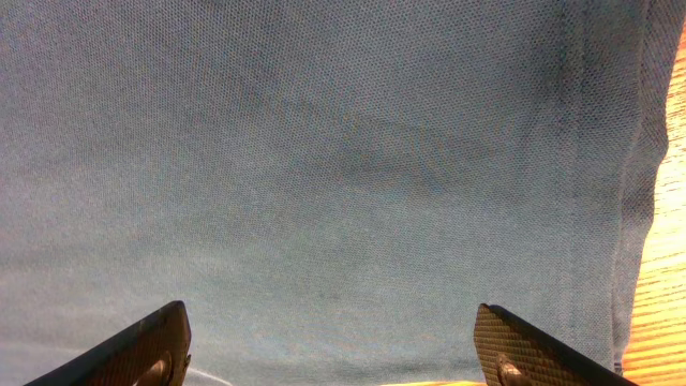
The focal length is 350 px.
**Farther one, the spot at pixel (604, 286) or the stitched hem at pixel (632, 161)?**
the spot at pixel (604, 286)

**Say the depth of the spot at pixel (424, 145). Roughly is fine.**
around 5 inches

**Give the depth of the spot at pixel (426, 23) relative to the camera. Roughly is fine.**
around 4 inches

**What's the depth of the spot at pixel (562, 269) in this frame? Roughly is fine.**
around 6 inches

